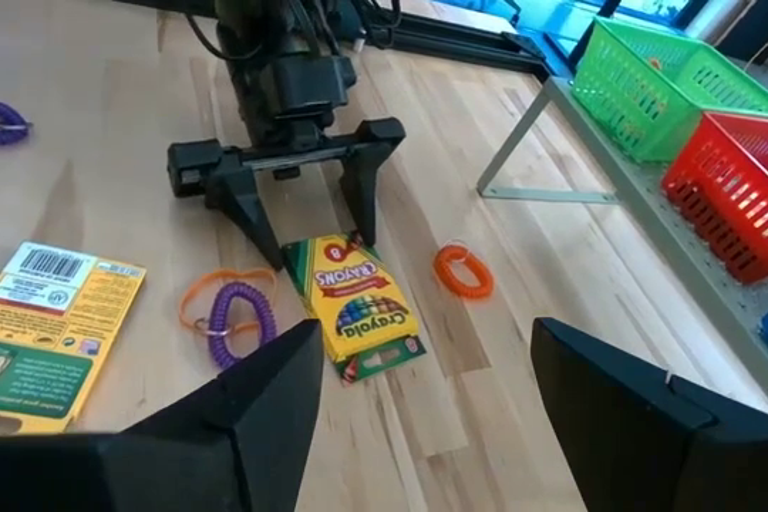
Q1. A scan reads the image's pixels row by row starting from the bottom. Which does it reach first, the orange coil at 455,253 or the purple coil at 12,127?
(A) the orange coil
(B) the purple coil
A1. A

Q2. Which way, right or left, should you tell someone standing in front of the camera and facing it to turn so the purple coil at 12,127 is straight ahead?
(A) right
(B) left
A2. A

Q3. Does the purple coil at 12,127 come after or before the image centre in a left-to-right scan?
(A) after
(B) before
A3. B

Q4. From the wrist camera's view, which side of the orange coil at 455,253 faces toward the gripper: left or right?
(A) right
(B) left
A4. B

